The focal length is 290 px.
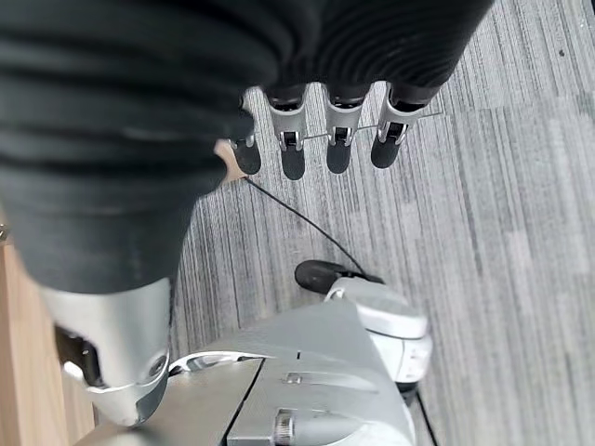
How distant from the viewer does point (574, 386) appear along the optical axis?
0.546 m

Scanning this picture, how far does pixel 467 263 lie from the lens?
1.935 ft

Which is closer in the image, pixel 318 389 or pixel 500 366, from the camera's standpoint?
pixel 318 389

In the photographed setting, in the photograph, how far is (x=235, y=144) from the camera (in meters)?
0.154

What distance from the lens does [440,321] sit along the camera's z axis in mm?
588

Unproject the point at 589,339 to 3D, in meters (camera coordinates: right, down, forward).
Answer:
(0.584, 0.196, 0.549)

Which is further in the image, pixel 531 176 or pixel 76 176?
pixel 531 176

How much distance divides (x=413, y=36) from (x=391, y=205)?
585 mm

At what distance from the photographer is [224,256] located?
0.649m

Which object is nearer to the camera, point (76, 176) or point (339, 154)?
point (76, 176)

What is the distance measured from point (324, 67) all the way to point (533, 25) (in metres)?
0.844

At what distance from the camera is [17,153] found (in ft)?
0.140

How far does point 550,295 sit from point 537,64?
0.469 m

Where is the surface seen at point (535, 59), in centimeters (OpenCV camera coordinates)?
(52.3, -36.6, 60.0)

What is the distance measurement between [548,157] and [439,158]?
210mm

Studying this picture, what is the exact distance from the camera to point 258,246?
64.3cm

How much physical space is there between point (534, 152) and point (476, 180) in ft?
0.409

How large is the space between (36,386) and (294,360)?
2.175 feet

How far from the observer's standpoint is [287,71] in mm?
70

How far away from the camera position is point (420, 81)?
0.293 ft

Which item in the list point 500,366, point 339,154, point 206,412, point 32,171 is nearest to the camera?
point 32,171

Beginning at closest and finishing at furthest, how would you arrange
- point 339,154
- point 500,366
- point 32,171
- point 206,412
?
point 32,171, point 206,412, point 339,154, point 500,366

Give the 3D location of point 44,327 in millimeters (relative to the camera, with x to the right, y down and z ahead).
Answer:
(-476, 181, 588)
